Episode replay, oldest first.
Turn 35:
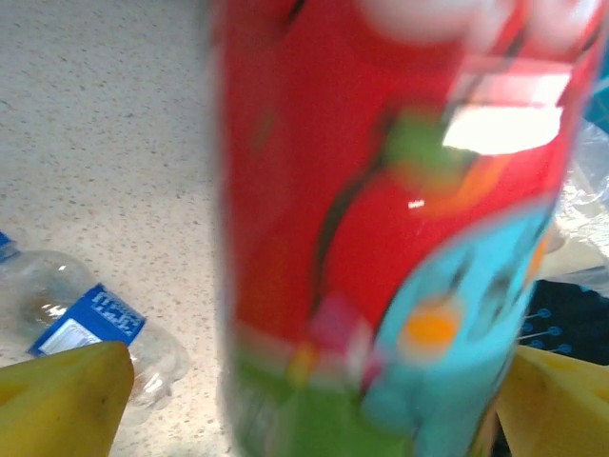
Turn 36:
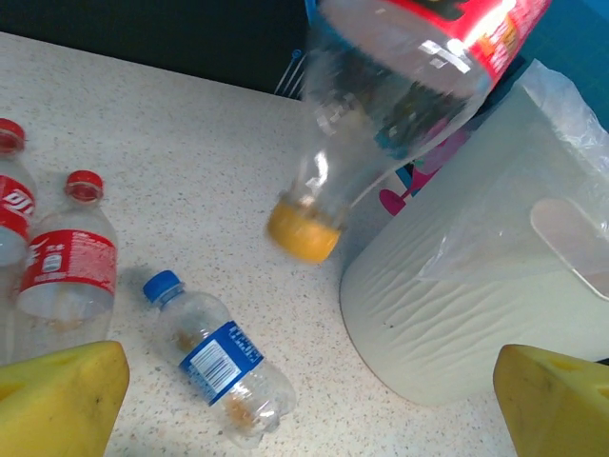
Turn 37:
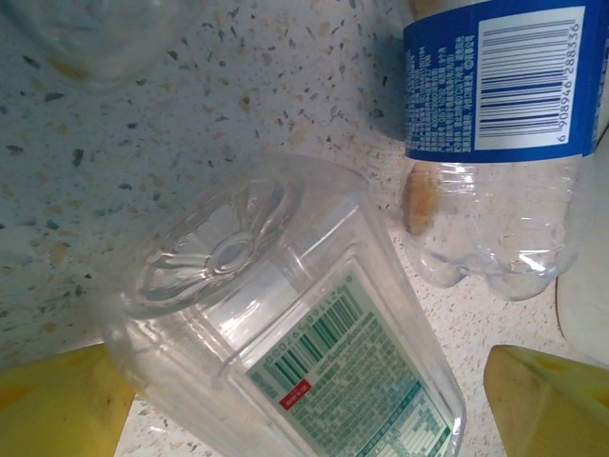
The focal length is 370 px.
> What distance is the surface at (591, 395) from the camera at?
approx. 6.6 cm
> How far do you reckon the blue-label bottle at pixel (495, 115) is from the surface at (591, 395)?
approx. 6.9 cm
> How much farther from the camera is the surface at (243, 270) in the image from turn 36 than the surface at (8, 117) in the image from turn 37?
33.9 cm
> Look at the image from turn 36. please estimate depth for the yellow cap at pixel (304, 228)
approx. 14.6 cm
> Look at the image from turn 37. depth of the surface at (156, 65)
approx. 9.4 cm
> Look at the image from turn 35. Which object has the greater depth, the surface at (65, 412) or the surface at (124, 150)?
the surface at (124, 150)
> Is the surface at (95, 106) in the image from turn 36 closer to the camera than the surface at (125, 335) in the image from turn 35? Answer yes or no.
no
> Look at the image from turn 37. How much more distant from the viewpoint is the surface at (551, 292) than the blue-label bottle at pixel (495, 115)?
approx. 16.0 cm
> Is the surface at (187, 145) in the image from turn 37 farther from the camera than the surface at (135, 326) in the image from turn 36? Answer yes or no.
no
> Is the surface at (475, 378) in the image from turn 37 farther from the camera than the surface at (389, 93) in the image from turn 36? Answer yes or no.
yes
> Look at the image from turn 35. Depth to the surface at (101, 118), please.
approx. 35.2 cm
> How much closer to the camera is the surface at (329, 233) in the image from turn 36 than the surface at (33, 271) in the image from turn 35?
11.4 cm
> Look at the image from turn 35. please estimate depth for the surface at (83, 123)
approx. 33.8 cm
